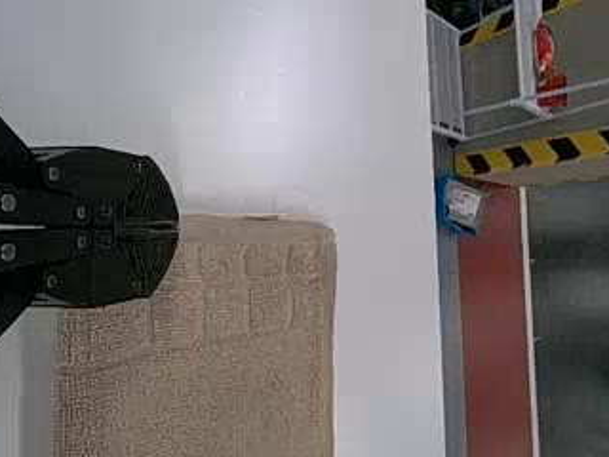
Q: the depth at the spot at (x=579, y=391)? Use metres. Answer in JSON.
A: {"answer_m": 3.265}
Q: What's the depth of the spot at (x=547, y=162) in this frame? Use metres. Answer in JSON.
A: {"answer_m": 1.747}
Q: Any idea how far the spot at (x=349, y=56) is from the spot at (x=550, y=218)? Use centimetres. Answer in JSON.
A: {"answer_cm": 326.6}
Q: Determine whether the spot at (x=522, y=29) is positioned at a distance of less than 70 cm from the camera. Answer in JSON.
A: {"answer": false}
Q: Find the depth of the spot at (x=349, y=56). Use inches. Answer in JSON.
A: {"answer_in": 13.2}
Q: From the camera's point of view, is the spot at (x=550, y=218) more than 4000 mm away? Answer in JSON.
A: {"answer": false}
